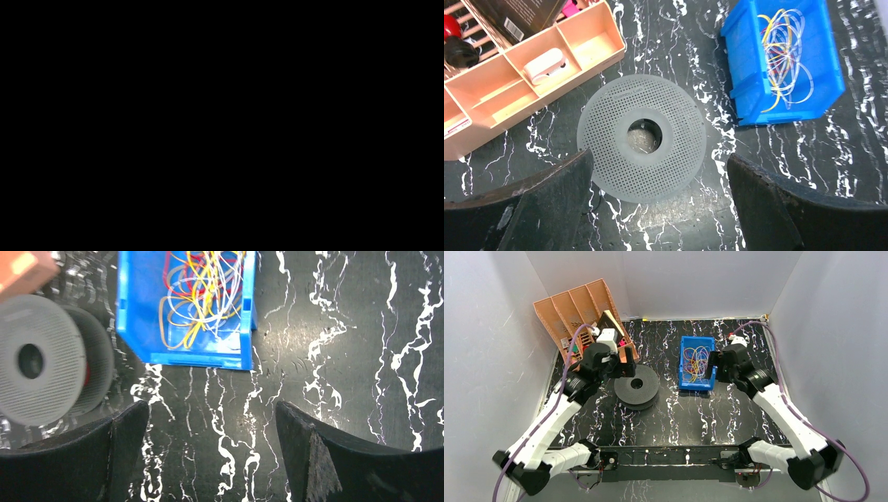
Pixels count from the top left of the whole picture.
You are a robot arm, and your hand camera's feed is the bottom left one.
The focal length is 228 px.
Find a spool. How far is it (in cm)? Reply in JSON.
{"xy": [39, 361], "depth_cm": 35.2}
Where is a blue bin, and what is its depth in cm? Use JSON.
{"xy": [137, 303], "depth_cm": 27.3}
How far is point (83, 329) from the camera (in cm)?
39.5
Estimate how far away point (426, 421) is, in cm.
29.9
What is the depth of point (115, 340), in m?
0.385
